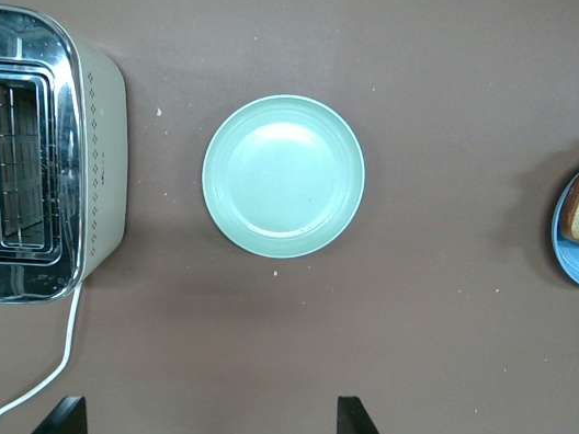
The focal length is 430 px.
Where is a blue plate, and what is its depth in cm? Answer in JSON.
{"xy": [571, 255], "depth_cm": 56.7}
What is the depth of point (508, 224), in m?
0.565
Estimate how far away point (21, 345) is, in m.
0.583
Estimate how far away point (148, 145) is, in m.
0.524
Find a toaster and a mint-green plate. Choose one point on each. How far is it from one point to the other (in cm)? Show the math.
Toaster: pixel (45, 94), depth ≈ 33.6 cm
Mint-green plate: pixel (284, 173), depth ≈ 53.3 cm
Gap in the image plane ≈ 21.3 cm
Depth gap = 53.3 - 33.6 = 19.7 cm
Total distance = √(gap in the image plane² + depth gap²) = √(21.3² + 19.7²) = 29.0 cm
